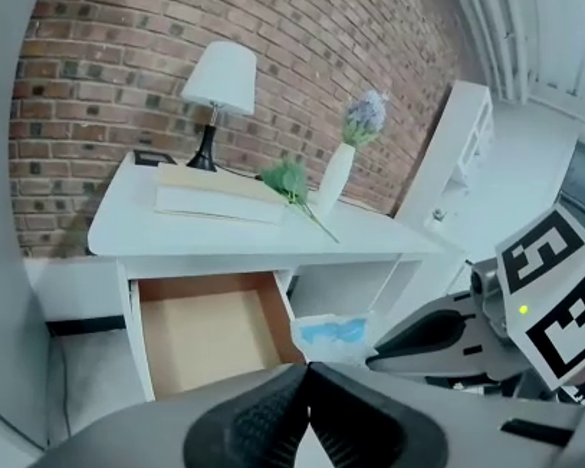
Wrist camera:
Given the point at (293, 280) and the drawer at (210, 332), the farther one from the lens is the point at (293, 280).
From where the picture was taken, the point at (184, 104) is about 25.4 inches away.
Between the point at (258, 226) and the point at (163, 129), the object deeper in the scene is the point at (163, 129).
The point at (258, 167) sits 36.2 inches from the camera.
The segment joining the point at (293, 280) and the drawer at (210, 332) has a length of 34.3 inches.
The z-distance from the camera to the point at (312, 165) is 42.6 inches.
